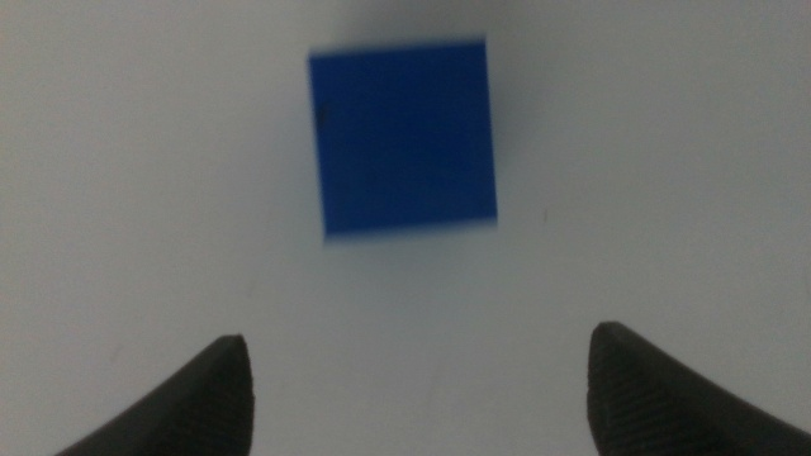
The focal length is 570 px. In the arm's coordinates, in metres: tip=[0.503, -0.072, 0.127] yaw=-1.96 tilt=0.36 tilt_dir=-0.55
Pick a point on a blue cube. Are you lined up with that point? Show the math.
Blue cube: at (401, 100)
Spot straight below the gripper: (406, 297)
Gap right in the picture ~ -0.001 m
Gap up in the picture ~ 0.065 m
Picture right, in the arm's axes = (cos(yaw), sin(yaw)) = (cos(-1.96), sin(-1.96)) = (-0.379, -0.925)
Picture up, in the arm's axes = (-sin(yaw), cos(yaw)) = (0.925, -0.379)
Move = gap right * picture right + gap up * picture up = -0.001 * (-0.379, -0.925) + 0.065 * (0.925, -0.379) = (0.061, -0.024) m
Goal = tip + move = (0.503, -0.072) + (0.061, -0.024) = (0.564, -0.096) m
Length of the move = sqrt(0.061**2 + (-0.024)**2) = 0.066 m
Lined up (within 0.02 m)? 0.066 >= 0.02, so no
